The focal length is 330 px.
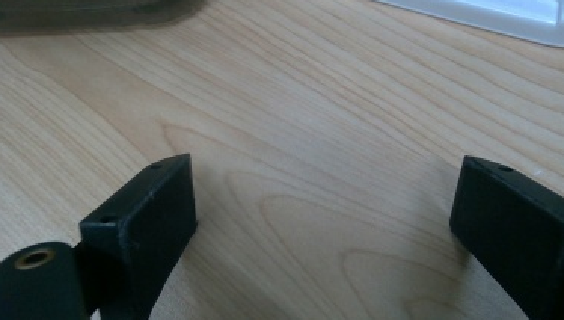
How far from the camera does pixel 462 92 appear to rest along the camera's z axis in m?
0.123

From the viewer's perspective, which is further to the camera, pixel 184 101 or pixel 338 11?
pixel 338 11

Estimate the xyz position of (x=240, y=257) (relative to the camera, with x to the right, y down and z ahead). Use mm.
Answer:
(-12, 29, 97)

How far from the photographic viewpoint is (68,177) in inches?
4.36

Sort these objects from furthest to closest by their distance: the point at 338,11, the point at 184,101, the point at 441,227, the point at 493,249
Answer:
the point at 338,11
the point at 184,101
the point at 441,227
the point at 493,249

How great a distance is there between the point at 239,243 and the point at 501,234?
0.223 feet

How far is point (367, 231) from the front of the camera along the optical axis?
9.9 centimetres

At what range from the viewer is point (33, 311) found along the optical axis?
47 millimetres

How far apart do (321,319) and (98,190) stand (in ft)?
0.264

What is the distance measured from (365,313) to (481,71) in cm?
10.3

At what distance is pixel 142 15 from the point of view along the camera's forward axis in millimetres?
147

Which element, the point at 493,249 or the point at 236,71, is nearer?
the point at 493,249

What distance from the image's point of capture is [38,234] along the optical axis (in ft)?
0.334

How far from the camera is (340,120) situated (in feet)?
0.388

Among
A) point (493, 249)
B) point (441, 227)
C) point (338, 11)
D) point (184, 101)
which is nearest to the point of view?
point (493, 249)

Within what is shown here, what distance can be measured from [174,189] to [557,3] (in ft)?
0.530

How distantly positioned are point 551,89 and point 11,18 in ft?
0.737

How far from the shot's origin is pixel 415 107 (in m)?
0.120

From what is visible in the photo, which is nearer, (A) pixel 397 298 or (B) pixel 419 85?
(A) pixel 397 298

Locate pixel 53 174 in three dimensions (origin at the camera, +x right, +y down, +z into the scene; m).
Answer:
(-0.077, 0.005, 0.112)

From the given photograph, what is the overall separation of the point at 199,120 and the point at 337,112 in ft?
0.164

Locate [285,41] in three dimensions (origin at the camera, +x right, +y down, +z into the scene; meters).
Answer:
(0.002, -0.050, 0.137)

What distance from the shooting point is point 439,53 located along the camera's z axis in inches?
5.20
